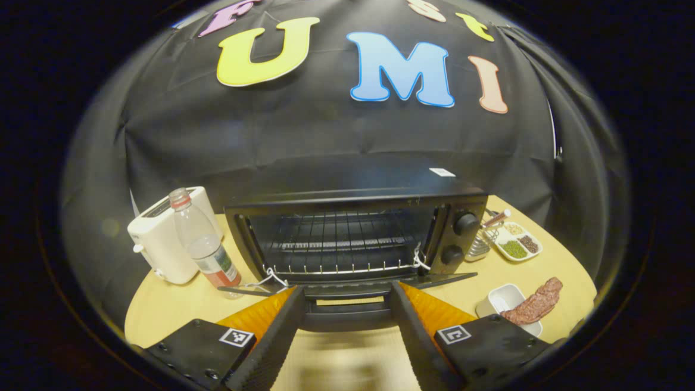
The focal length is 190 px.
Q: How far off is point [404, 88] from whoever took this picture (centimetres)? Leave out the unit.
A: 47.6
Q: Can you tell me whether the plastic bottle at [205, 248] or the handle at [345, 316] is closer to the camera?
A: handle
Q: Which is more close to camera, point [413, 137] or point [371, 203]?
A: point [371, 203]
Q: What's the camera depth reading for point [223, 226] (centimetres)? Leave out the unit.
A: 48.9
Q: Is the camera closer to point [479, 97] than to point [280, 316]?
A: nope
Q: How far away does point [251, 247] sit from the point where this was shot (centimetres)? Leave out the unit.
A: 22.9
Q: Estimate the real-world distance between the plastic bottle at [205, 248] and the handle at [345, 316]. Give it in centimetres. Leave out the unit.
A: 22.1
